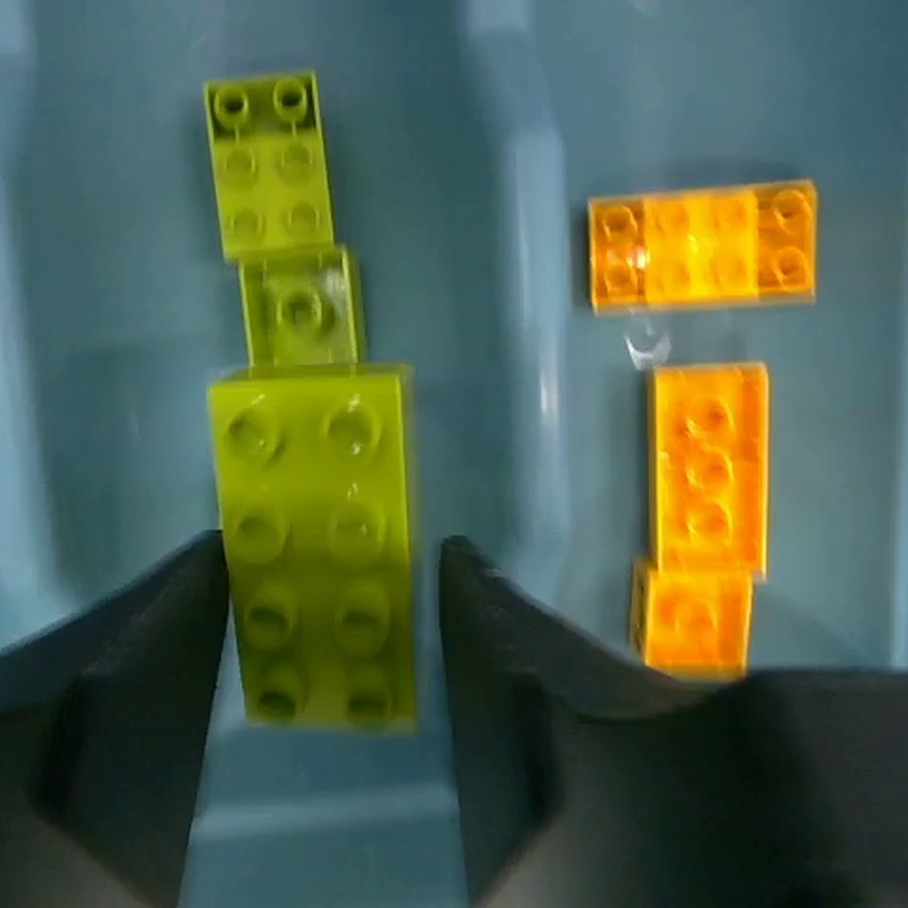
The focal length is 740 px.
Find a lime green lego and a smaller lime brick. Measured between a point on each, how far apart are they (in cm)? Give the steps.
Lime green lego: pixel (313, 445), depth ≈ 12.7 cm
Smaller lime brick: pixel (299, 294), depth ≈ 20.5 cm
Offset across the image ≈ 4.5 cm
Depth offset = 20.5 − 12.7 = 7.8 cm
Total distance = √(offset across the image² + depth offset²) = √(4.5² + 7.8²) = 9.0 cm
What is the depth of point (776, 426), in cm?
22.7
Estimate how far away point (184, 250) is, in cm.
21.5
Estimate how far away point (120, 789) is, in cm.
8.3
